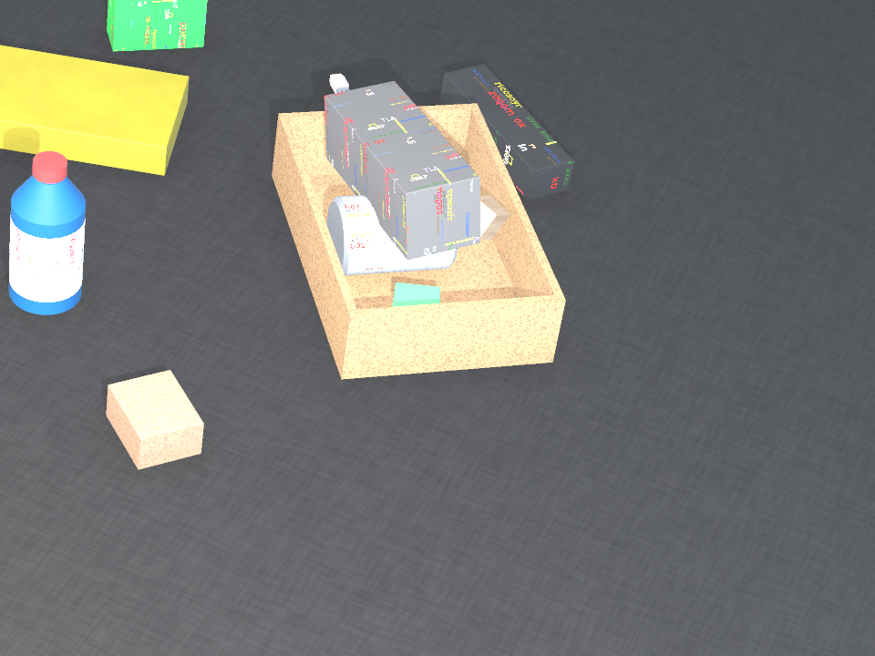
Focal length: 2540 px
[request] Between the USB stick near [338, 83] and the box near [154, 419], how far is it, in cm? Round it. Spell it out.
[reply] Fifty-eight centimetres.
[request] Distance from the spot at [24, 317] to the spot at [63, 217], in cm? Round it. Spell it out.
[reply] Eleven centimetres.
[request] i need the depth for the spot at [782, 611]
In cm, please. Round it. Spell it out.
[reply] Two hundred thirteen centimetres.
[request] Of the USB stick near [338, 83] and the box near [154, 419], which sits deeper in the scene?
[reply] The USB stick.
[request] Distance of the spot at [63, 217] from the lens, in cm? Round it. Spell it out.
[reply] Two hundred twenty-three centimetres.
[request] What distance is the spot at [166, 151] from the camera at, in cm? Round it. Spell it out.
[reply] Two hundred forty-five centimetres.
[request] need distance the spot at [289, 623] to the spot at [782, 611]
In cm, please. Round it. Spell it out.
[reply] Forty-two centimetres.
